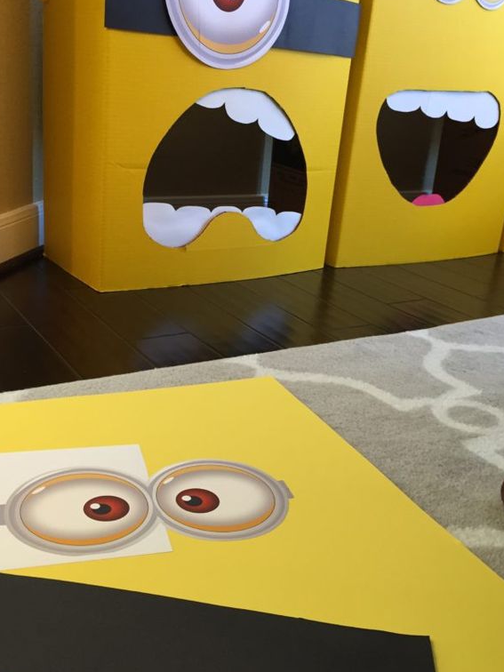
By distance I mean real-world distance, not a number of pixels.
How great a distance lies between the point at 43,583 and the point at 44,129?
1103mm

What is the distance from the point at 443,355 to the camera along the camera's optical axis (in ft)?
3.86

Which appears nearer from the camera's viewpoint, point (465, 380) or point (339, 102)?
point (465, 380)

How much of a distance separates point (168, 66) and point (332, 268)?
580 mm

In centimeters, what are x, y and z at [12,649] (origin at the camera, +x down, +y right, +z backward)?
(19, -15, -46)

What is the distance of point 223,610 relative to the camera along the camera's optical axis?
0.52 meters

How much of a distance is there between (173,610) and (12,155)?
43.4 inches

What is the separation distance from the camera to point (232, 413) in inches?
32.5

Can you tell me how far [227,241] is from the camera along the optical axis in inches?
56.4

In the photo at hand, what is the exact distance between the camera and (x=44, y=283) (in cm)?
135

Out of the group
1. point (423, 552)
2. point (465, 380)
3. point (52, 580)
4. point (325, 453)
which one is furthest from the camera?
point (465, 380)

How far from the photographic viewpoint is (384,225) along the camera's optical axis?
166 cm

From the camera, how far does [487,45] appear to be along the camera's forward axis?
1655 millimetres

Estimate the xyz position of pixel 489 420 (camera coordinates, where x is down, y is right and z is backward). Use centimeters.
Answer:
(11, 30, -97)

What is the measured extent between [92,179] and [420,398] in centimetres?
67

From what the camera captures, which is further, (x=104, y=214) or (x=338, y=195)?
(x=338, y=195)

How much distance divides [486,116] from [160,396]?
1250 millimetres

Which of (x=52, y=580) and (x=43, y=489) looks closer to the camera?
(x=52, y=580)

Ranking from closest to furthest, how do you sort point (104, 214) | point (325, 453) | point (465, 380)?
point (325, 453), point (465, 380), point (104, 214)

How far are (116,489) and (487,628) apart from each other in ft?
1.02

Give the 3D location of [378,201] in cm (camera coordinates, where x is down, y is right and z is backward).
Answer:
(-29, 27, -163)

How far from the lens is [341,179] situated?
1.58m

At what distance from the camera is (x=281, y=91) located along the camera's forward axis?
140 cm
